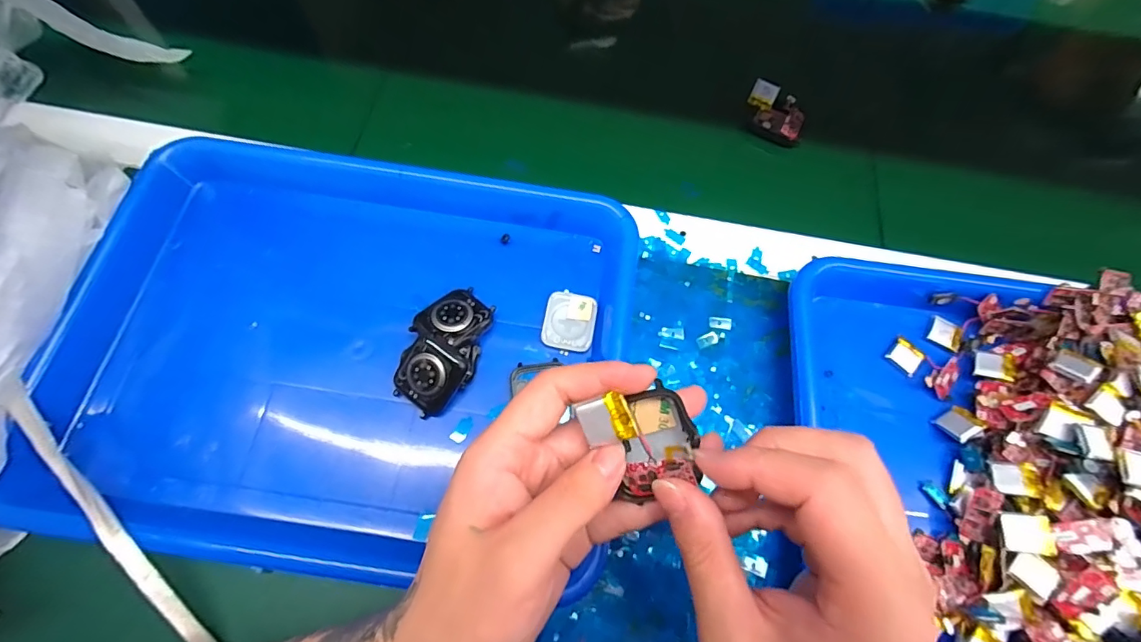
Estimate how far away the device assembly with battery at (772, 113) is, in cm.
40.3
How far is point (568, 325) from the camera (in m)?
0.322
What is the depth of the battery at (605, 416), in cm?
19.6
